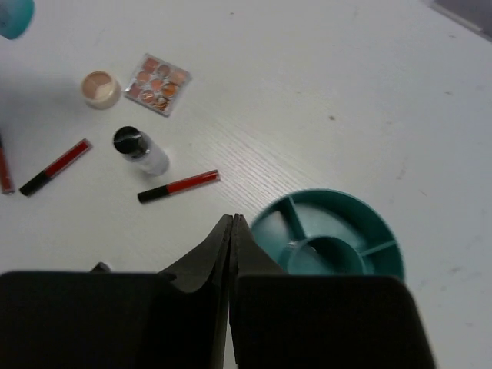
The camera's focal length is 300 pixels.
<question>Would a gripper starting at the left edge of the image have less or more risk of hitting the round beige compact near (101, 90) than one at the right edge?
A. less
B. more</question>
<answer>B</answer>
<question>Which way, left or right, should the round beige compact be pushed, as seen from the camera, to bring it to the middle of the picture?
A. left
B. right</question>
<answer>B</answer>
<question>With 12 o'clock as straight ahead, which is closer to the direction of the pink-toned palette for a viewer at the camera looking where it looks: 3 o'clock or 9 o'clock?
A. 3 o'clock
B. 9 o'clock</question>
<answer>B</answer>
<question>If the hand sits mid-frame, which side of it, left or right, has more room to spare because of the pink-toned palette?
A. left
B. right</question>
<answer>B</answer>
